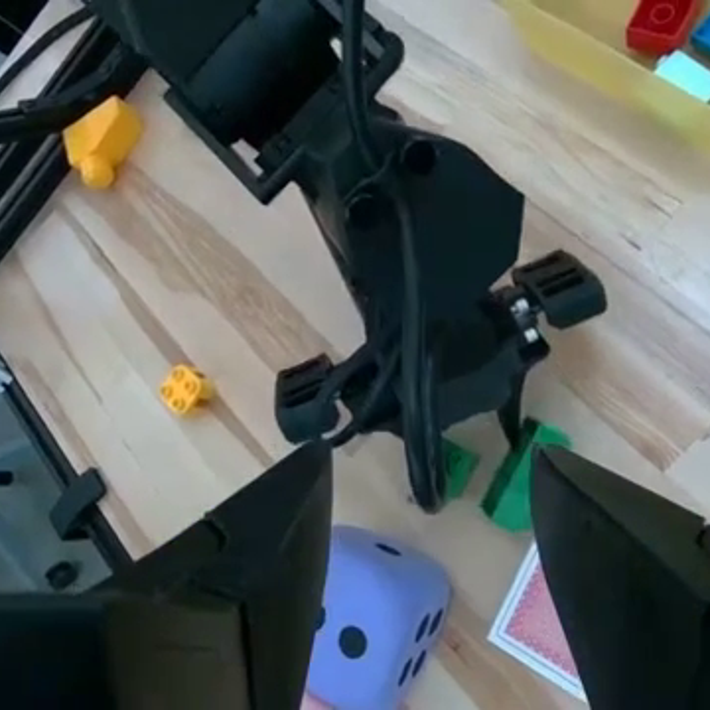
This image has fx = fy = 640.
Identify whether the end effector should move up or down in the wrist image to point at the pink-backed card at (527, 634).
Go down.
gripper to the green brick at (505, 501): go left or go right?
The answer is right.
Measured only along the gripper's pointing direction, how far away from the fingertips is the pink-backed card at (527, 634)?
0.188 m ahead.
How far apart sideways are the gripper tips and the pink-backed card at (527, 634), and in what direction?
0.076 m to the right or so.
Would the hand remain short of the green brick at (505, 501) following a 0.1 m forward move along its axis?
yes
